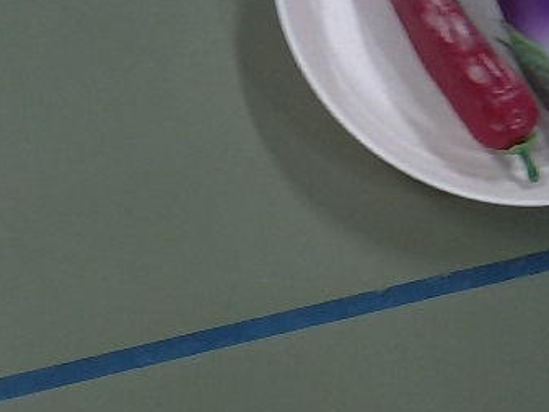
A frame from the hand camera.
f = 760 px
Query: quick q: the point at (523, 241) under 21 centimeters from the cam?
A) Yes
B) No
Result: B
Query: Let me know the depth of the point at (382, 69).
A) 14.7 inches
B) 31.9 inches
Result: A
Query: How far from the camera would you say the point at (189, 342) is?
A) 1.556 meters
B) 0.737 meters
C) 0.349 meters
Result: C
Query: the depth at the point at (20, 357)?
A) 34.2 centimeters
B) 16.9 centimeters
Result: A
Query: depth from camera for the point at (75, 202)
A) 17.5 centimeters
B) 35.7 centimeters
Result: B
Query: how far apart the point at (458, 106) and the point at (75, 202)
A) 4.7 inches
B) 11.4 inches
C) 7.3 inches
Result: C
